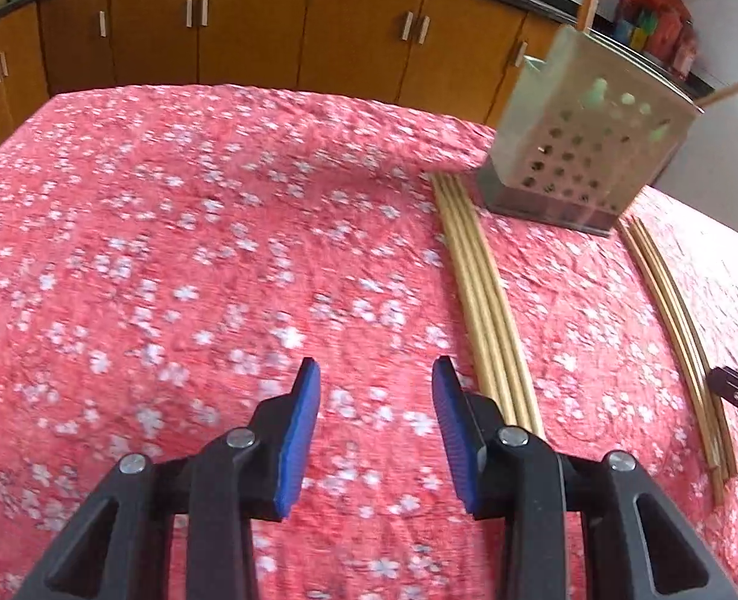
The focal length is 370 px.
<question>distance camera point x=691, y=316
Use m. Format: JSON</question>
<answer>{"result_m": 0.228}</answer>
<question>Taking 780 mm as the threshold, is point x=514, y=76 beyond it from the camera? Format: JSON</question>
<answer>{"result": true}</answer>
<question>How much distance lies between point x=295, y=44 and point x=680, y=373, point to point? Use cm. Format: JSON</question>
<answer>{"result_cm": 133.4}</answer>
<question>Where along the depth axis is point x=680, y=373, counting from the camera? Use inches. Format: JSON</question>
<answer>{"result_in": 7.6}</answer>
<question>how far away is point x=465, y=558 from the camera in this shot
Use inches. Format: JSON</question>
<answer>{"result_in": 4.6}</answer>
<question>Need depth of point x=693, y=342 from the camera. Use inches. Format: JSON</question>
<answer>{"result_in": 8.2}</answer>
